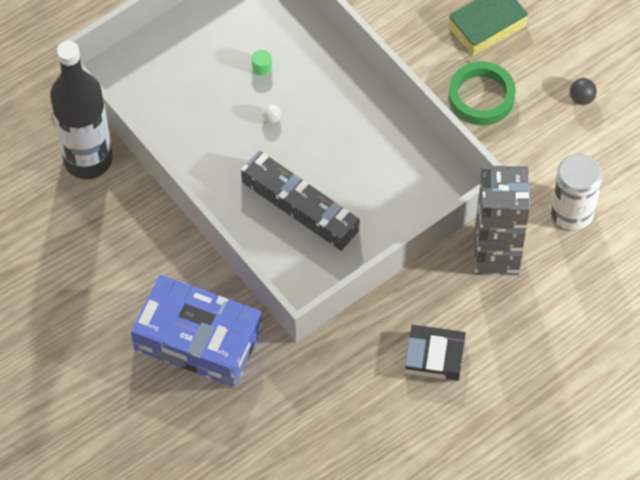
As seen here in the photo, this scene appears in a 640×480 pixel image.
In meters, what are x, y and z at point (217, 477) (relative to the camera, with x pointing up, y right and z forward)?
(-0.338, -0.146, 3.209)

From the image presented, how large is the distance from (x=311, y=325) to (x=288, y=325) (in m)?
0.034

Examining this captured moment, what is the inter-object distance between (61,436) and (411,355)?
20.38 inches

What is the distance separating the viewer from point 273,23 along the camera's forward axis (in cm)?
357.6

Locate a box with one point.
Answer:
(501, 220)

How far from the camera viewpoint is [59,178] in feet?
11.303

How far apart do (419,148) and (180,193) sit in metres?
0.380

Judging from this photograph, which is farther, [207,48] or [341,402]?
[207,48]

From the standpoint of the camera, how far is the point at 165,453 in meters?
3.227

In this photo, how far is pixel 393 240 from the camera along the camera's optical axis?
3388mm

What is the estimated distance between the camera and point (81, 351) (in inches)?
130.12

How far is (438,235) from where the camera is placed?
3366 mm

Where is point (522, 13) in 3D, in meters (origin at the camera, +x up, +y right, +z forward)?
(0.356, 0.318, 3.547)

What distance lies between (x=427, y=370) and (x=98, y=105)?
2.019 feet

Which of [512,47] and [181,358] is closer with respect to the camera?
[181,358]

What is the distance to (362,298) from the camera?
3345 millimetres

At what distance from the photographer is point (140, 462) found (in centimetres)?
322.1
